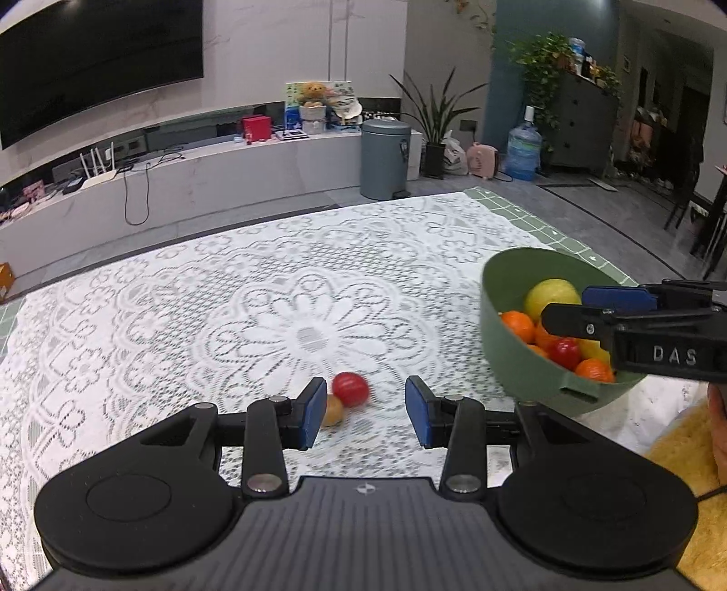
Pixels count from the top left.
What's the camera's distance to the point at (118, 82)? Measure in cm.
103.8
Please tell me whether the point at (304, 197) or the point at (349, 528) is farther from the camera.
point at (304, 197)
If you measured from the camera, would the point at (354, 195) or the point at (533, 156) be closer?
point at (354, 195)
the depth at the point at (190, 313)? Measure in cm.
36.5
How far is the point at (520, 444) from where the picture was taken? Measure in cm.
8.1
Report the point-to-point distance between the point at (520, 444) and the point at (118, 82). Measure in cm.
191.7
